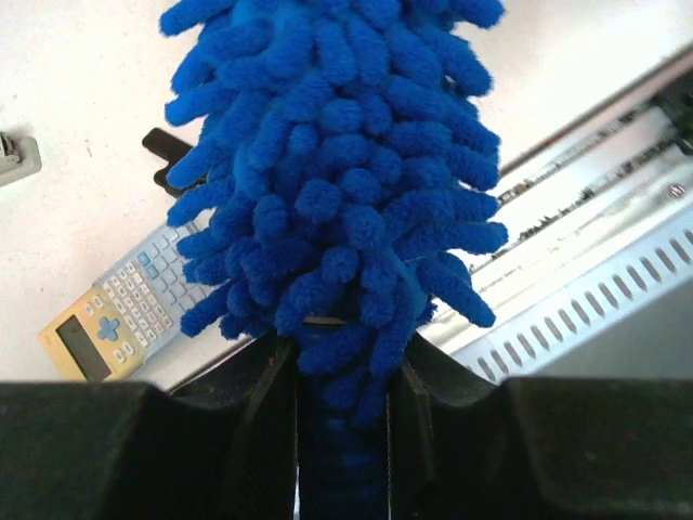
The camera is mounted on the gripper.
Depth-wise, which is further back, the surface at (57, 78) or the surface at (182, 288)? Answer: Farther: the surface at (57, 78)
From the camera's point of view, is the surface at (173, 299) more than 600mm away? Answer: no
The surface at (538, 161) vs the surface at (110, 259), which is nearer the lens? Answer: The surface at (538, 161), by the look of it.
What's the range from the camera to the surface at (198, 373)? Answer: Somewhere near 342mm.
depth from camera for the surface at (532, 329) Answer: Close to 302mm.
